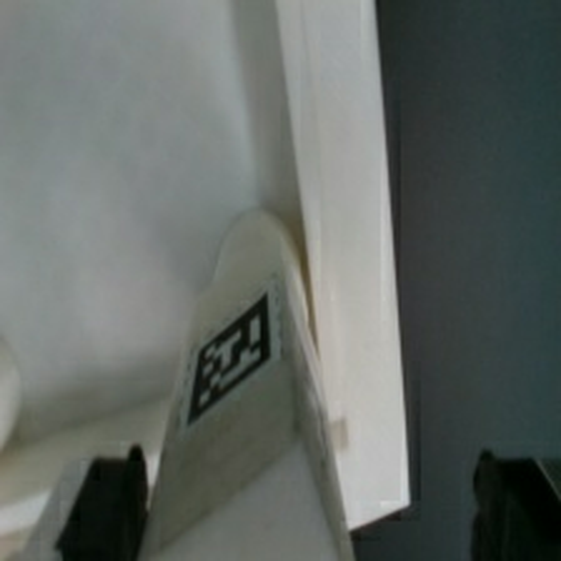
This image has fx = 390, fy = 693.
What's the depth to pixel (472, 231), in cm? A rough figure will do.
16 cm
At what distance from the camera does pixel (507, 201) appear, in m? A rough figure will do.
0.15 m
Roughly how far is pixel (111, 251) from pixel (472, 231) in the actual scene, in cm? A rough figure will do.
14 cm
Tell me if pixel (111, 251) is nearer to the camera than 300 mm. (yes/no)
yes
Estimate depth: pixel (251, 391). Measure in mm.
81 mm
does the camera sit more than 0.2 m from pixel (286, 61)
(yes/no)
no
